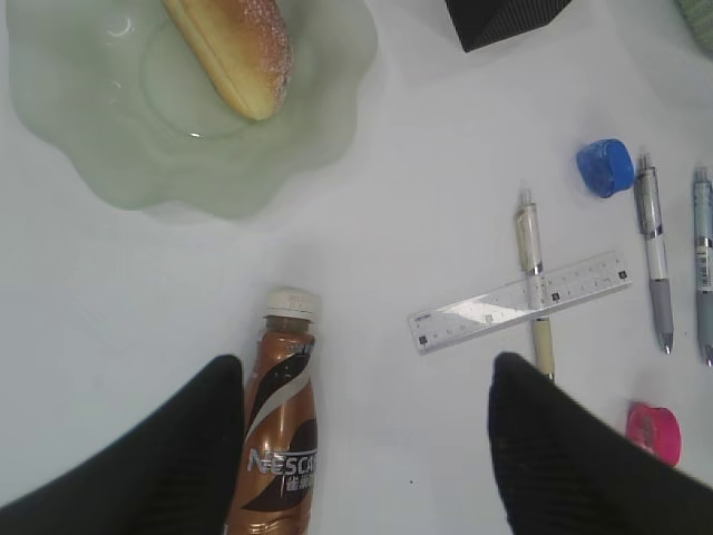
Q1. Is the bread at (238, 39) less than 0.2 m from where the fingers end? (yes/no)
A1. no

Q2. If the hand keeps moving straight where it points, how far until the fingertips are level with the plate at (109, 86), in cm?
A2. 28.0 cm

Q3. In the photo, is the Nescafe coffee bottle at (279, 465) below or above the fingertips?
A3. below

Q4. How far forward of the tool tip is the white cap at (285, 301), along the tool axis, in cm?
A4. 21.2 cm

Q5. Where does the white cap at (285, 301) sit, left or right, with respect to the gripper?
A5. left

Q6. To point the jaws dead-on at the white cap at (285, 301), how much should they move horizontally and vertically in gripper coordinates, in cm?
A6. 5.0 cm to the left, 8.4 cm down

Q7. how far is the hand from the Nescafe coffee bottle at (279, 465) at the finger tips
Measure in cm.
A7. 22.7 cm

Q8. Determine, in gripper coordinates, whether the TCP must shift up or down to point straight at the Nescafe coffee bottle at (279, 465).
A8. down

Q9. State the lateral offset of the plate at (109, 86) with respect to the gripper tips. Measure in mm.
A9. 169 mm to the left

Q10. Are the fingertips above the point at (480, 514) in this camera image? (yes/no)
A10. yes

